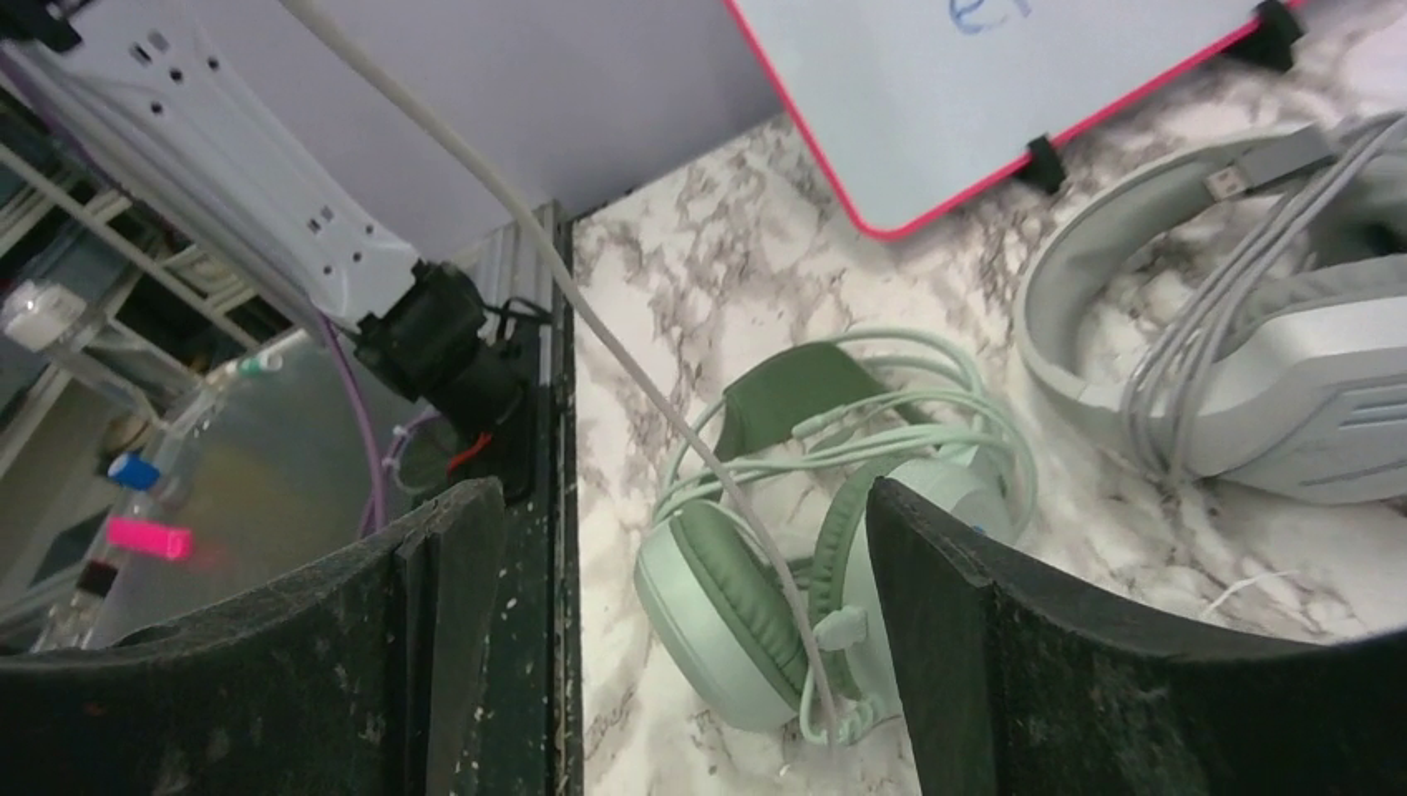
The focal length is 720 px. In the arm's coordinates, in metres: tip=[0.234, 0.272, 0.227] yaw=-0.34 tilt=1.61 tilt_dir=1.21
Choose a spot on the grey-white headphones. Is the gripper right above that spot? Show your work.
Grey-white headphones: pixel (1286, 427)
Where the gripper would land: (871, 728)
Gap right in the picture ~ 0.164 m
Gap up in the picture ~ 0.074 m
Picture right, in the arm's axes = (cos(yaw), sin(yaw)) = (cos(-0.34), sin(-0.34)) = (0.943, -0.333)
Picture up, in the arm's axes = (-sin(yaw), cos(yaw)) = (0.333, 0.943)
Move = gap right * picture right + gap up * picture up = 0.164 * (0.943, -0.333) + 0.074 * (0.333, 0.943) = (0.179, 0.015) m
Target = tip + move = (0.234, 0.272) + (0.179, 0.015) = (0.413, 0.287) m
Distance to move = sqrt(0.179**2 + 0.015**2) = 0.180 m
Lined up (within 0.02 m)? 0.180 >= 0.02, so no
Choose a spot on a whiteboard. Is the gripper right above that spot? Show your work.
Whiteboard: pixel (925, 83)
Where the gripper would land: (871, 728)
Gap right in the picture ~ 0.103 m
Gap up in the picture ~ 0.371 m
Picture right, in the arm's axes = (cos(yaw), sin(yaw)) = (cos(-0.34), sin(-0.34)) = (0.943, -0.333)
Picture up, in the arm's axes = (-sin(yaw), cos(yaw)) = (0.333, 0.943)
Move = gap right * picture right + gap up * picture up = 0.103 * (0.943, -0.333) + 0.371 * (0.333, 0.943) = (0.221, 0.316) m
Target = tip + move = (0.234, 0.272) + (0.221, 0.316) = (0.455, 0.588) m
Distance to move = sqrt(0.221**2 + 0.316**2) = 0.386 m
Lined up (within 0.02 m)? 0.386 >= 0.02, so no
